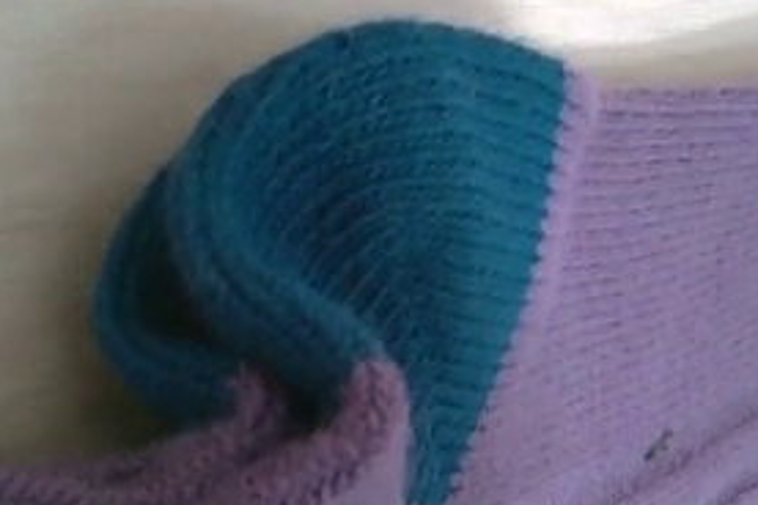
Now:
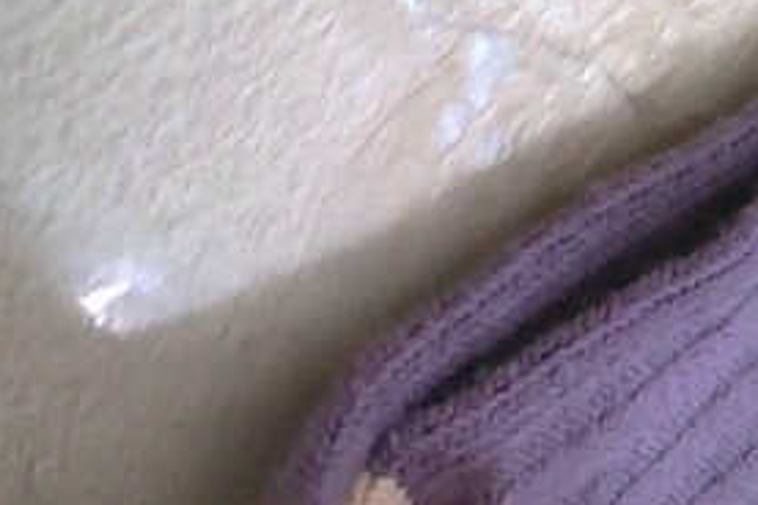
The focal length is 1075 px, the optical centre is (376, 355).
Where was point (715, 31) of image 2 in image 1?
out of view
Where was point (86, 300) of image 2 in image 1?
out of view
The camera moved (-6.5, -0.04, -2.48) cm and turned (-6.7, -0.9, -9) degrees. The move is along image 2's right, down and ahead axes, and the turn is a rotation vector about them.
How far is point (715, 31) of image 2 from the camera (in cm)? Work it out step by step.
Same point in image 1: out of view, so can't triangulate
Estimated depth ≈ 9.2 cm
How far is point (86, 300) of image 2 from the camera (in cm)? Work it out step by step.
Same point in image 1: out of view, so can't triangulate
Estimated depth ≈ 6.7 cm
